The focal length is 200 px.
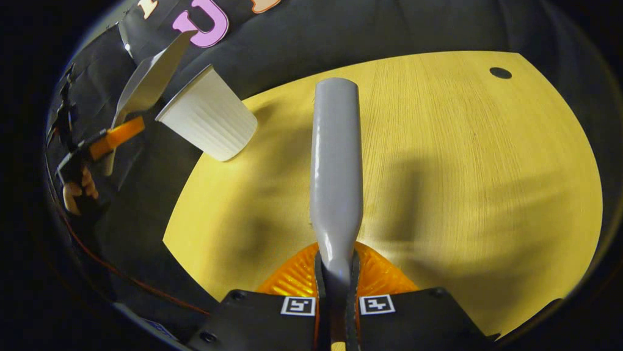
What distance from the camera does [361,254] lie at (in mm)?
112

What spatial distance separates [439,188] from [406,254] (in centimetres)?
8.4

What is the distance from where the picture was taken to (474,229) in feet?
0.450

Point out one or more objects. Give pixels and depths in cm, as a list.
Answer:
- grey broom [336, 170]: 11.1 cm

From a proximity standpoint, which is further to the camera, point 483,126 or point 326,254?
point 483,126

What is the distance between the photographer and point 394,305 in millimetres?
58

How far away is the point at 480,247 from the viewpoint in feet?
0.407

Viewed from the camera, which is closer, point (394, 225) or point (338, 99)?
point (338, 99)

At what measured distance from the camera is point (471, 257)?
12.5 centimetres

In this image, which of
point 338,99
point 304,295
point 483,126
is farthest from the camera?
point 483,126

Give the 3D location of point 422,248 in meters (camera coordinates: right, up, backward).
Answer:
(0.102, -0.078, -0.156)

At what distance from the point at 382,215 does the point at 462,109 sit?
0.645 ft

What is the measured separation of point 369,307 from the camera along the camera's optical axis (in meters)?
0.060

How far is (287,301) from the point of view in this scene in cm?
6.7

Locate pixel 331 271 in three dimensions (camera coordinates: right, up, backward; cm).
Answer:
(1.0, -6.0, -10.0)

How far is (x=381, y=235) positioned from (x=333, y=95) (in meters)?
0.153

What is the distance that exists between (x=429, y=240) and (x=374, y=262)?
93mm

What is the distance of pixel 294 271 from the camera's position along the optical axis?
0.098 meters
